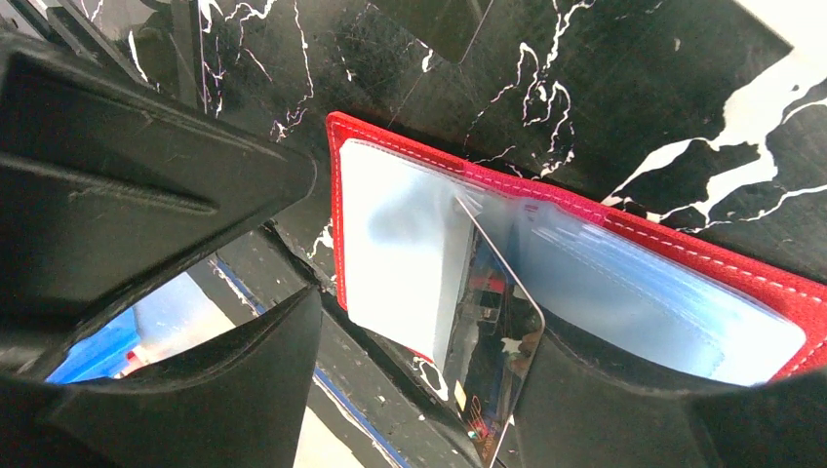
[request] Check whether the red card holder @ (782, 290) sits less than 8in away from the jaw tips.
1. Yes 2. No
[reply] 1
